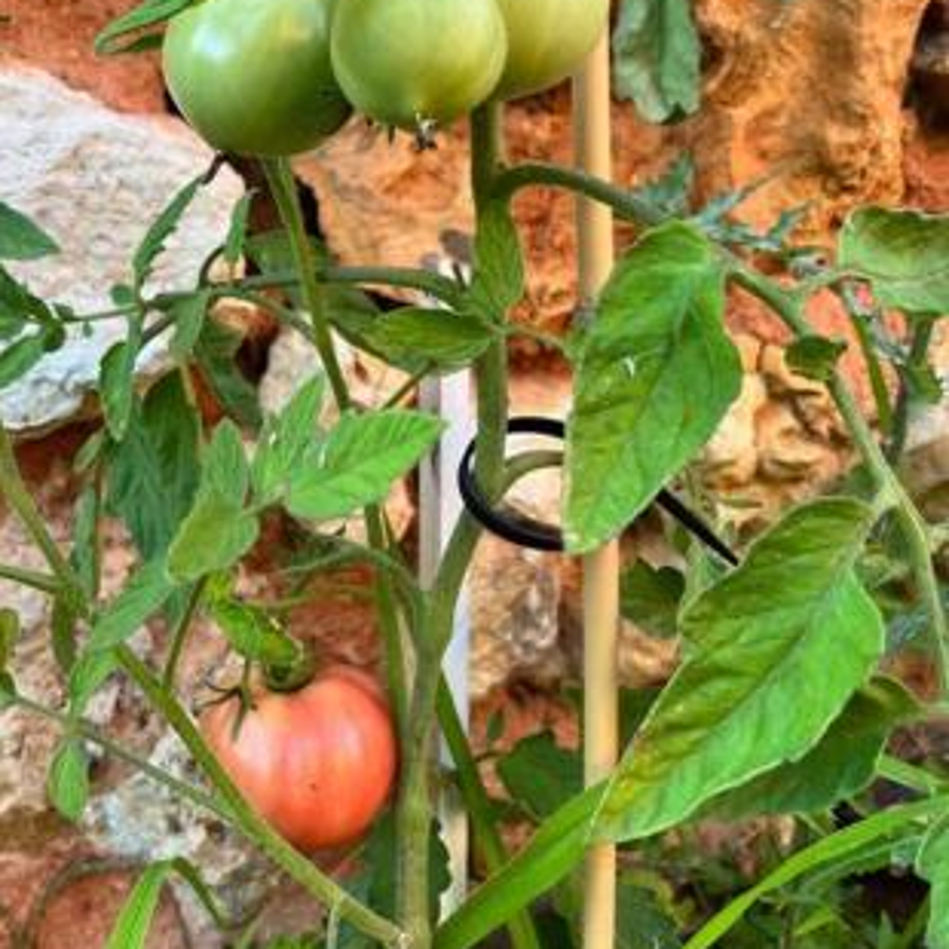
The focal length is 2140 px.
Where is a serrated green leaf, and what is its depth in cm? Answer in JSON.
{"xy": [754, 671], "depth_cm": 58.4}
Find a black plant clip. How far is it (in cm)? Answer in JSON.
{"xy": [552, 534], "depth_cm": 74.0}
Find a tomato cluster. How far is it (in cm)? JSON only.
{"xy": [393, 29], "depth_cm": 58.1}
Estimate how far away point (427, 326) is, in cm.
67.3
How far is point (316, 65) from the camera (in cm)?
61.8
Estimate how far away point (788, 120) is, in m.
1.071
